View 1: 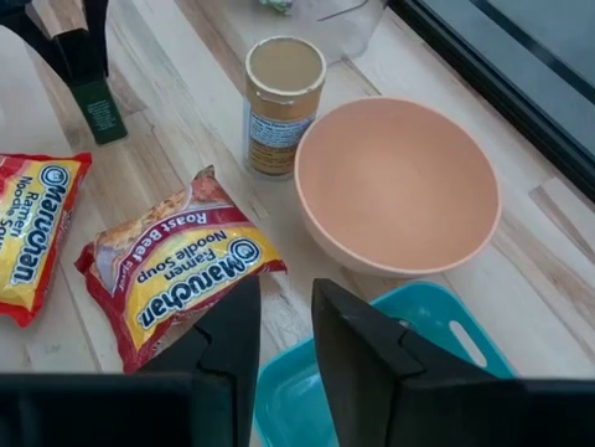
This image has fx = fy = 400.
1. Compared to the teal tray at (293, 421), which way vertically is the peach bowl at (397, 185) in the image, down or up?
up
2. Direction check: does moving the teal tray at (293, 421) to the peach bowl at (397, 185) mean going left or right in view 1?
right
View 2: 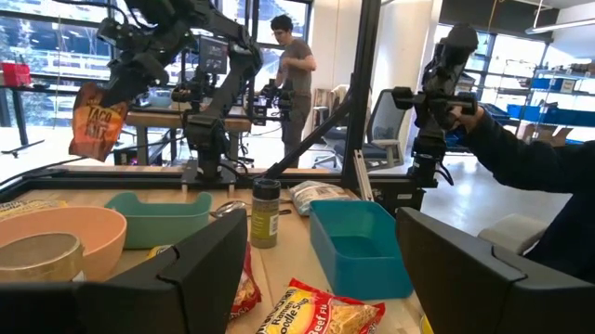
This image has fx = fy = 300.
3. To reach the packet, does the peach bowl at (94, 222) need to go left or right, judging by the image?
right
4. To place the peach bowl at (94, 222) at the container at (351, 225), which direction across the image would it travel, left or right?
right
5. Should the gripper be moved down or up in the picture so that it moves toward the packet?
down
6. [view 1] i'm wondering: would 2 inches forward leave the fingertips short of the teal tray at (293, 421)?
yes
